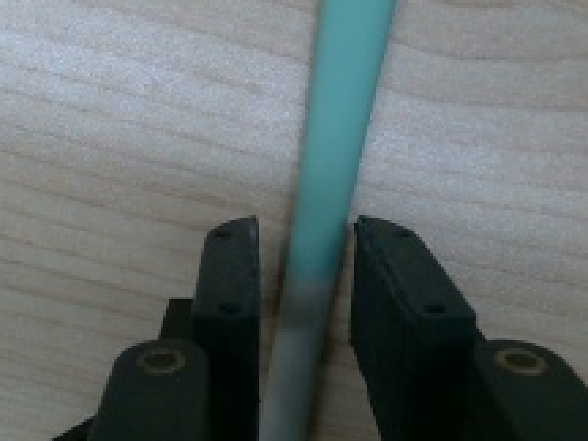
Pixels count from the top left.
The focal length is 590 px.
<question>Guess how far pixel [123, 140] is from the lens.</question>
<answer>about 0.112 meters</answer>
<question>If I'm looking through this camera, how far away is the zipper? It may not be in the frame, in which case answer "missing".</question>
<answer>missing</answer>
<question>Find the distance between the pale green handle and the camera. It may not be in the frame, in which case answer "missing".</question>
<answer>about 0.110 meters</answer>
